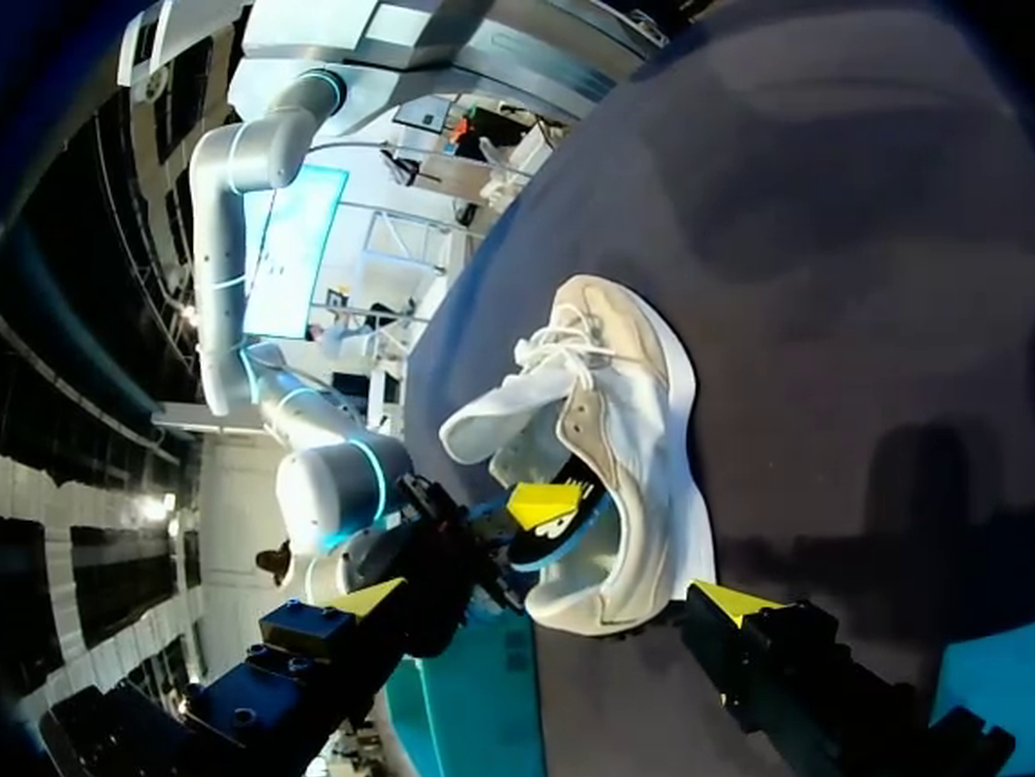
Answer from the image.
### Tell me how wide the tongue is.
roughly 1.2 inches

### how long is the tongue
roughly 3.4 inches

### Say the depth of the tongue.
roughly 8.6 inches

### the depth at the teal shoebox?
roughly 13.5 inches

